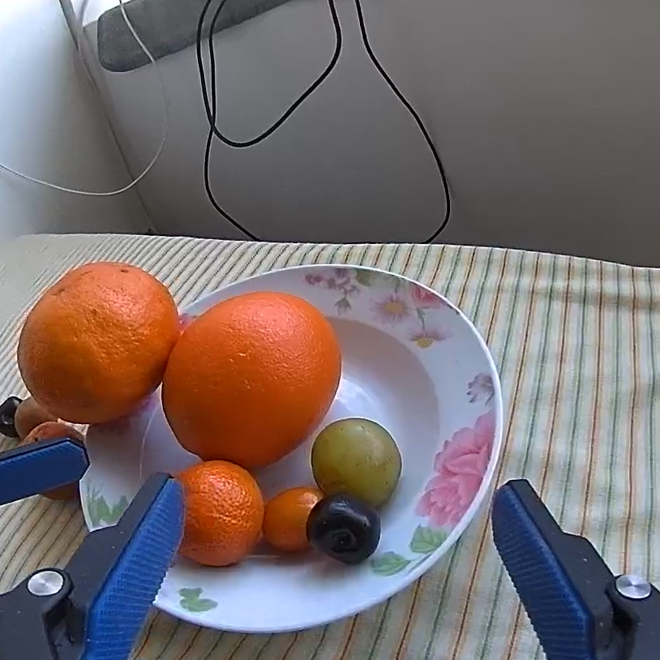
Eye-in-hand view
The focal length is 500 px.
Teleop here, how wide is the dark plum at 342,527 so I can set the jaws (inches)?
Maybe 0.9 in.
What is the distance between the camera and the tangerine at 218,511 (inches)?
The tangerine at 218,511 sits about 6.2 in away.
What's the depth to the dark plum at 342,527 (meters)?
Roughly 0.150 m from the viewpoint.
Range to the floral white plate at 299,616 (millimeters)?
139 mm.
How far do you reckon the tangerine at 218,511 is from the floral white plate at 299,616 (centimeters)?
~4.4 cm
